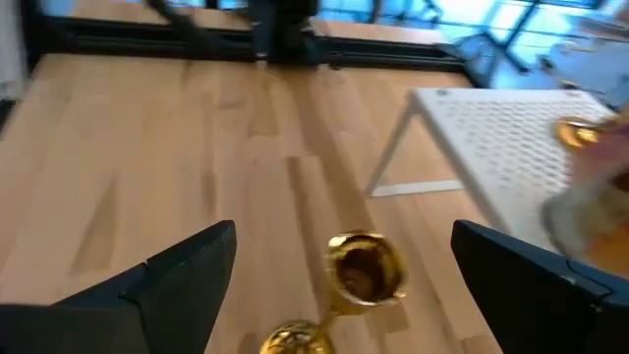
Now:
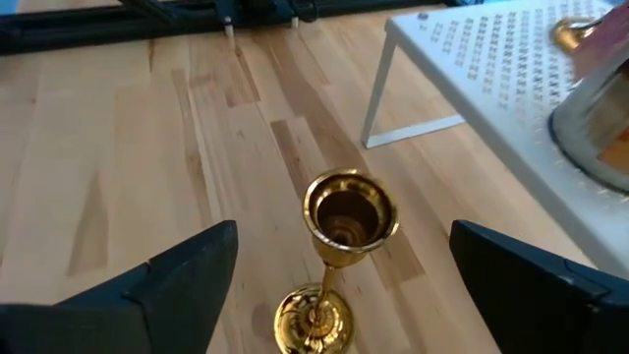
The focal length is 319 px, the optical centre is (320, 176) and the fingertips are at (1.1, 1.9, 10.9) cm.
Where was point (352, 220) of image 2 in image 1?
[364, 275]
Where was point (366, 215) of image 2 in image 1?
[378, 274]
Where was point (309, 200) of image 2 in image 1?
[331, 251]
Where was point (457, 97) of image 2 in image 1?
[464, 172]
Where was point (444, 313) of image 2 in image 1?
out of view
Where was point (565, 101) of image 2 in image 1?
[559, 193]
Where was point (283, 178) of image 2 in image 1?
[289, 211]
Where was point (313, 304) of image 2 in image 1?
[300, 342]
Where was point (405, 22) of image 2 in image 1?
[426, 94]
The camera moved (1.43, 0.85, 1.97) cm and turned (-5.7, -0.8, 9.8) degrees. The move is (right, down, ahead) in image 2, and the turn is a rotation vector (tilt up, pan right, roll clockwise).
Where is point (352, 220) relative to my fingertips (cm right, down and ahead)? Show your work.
Match in image 1: (364, 275)
Lens distortion: small
Corrected for the turn = (364, 275) rotated by (5.7, 0.8, -9.8) degrees = (381, 232)
Parallax in x = 381 - 352 = 29 px
Pixels from centre = 381 - 320 = 61 px
Depth = (focal length · move right - pixels from centre · move ahead) / parallax = (319 · 1.43 - 61 · 1.97) / 29 = (456.17 - 120.17) / 29 = 336 / 29 = 11.6 cm
Right of the camera = (x - centre x) · depth / focal length = (352 - 320) · 11.6 / 319 = 1.2 cm
Down from the camera = (y - centre y) · depth / focal length = (220 - 176) · 11.6 / 319 = 1.6 cm
Offset = (right, down, depth) - fingertips = (1.2, 1.6, 11.6) - (1.1, 1.9, 10.9) = (0.1, -0.3, 0.7) cm
Would the fingertips close on that exact spot? maybe
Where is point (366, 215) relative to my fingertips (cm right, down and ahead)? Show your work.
Match in image 1: (378, 274)
Lens distortion: small
Corrected for the turn = (378, 274) rotated by (5.7, 0.8, -9.8) degrees = (394, 229)
Parallax in x = 394 - 366 = 28 px
Pixels from centre = 394 - 320 = 74 px
Depth = (focal length · move right - pixels from centre · move ahead) / parallax = (319 · 1.43 - 74 · 1.97) / 28 = (456.17 - 145.78) / 28 = 310.39 / 28 = 11.1 cm
Right of the camera = (x - centre x) · depth / focal length = (366 - 320) · 11.1 / 319 = 1.6 cm
Down from the camera = (y - centre y) · depth / focal length = (215 - 176) · 11.1 / 319 = 1.4 cm
Offset = (right, down, depth) - fingertips = (1.6, 1.4, 11.1) - (1.1, 1.9, 10.9) = (0.5, -0.5, 0.2) cm
Would the fingertips close on that exact spot? yes
